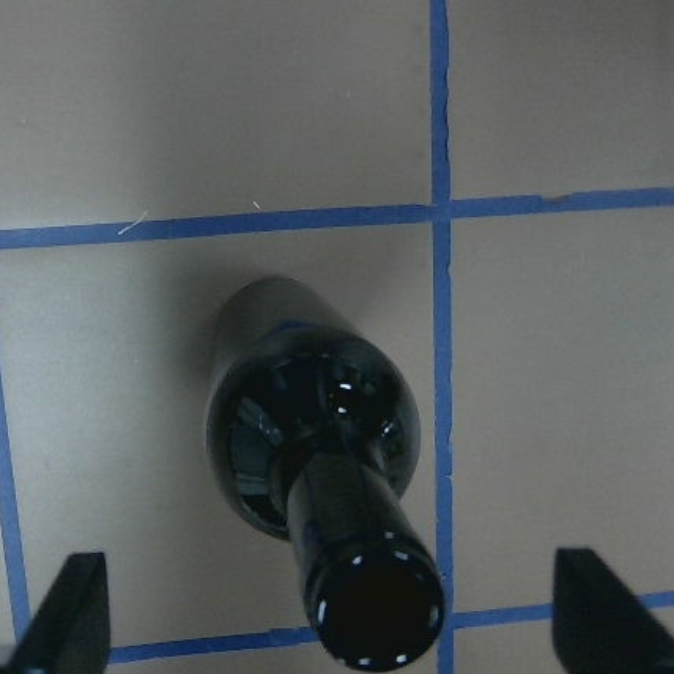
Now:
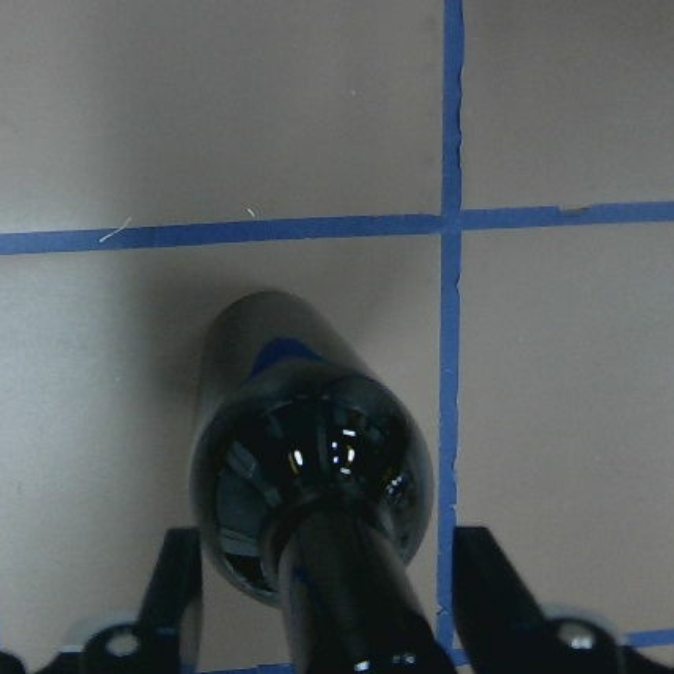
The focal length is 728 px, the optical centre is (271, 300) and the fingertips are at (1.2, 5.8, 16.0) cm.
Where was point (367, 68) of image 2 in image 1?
[361, 71]
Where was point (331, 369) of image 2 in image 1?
[330, 332]
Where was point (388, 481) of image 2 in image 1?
[380, 429]
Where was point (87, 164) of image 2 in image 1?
[106, 163]
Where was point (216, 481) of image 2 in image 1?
[229, 433]
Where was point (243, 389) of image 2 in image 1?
[251, 350]
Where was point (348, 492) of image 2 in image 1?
[345, 429]
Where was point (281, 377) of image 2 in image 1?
[285, 339]
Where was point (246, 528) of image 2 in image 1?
[256, 469]
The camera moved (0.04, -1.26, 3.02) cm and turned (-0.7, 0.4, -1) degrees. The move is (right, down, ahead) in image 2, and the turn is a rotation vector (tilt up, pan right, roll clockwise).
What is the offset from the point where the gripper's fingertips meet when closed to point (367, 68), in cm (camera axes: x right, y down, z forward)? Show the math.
Match in image 1: (361, 71)
Lens distortion: small
Without the rotation = (361, 71) rotated by (0.7, -0.4, 1) degrees = (360, 63)
Parallax in x = 360 - 367 = -7 px, too small to triangulate
Depth ≈ 33.9 cm
Right of the camera = (x - centre x) × depth / focal length = (367 - 271) × 33.9 / 728 = 4.5 cm
Down from the camera = (y - centre y) × depth / focal length = (68 - 300) × 33.9 / 728 = -10.8 cm
From the fingertips = (right, down, depth) - fingertips = (4.5, -10.8, 33.9) - (1.2, 5.8, 16.0) = (3.3, -16.6, 17.9) cm
Would closing now pinch that exact spot? no
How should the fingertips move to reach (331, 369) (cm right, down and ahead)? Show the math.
Match in image 1: (330, 332)
Lens distortion: small
Without the rotation = (330, 332) rotated by (0.7, -0.4, 1) degrees = (324, 324)
Parallax in y = 324 - 369 = -45 px
Pixels from centre = 324 - 300 = 24 px
Depth = (focal length × move down - pixels from centre × move ahead) / parallax = (728 × (-1.26) - 24 × 3.02) / (-45) = (-917.28 - 72.48) / (-45) = -989.76 / (-45) = 22.0 cm
Right of the camera = (x - centre x) × depth / focal length = (331 - 271) × 22.0 / 728 = 1.8 cm
Down from the camera = (y - centre y) × depth / focal length = (369 - 300) × 22.0 / 728 = 2.1 cm
From the fingertips = (right, down, depth) - fingertips = (1.8, 2.1, 22.0) - (1.2, 5.8, 16.0) = (0.6, -3.7, 6.0) cm
Would closing now pinch that exact spot? no
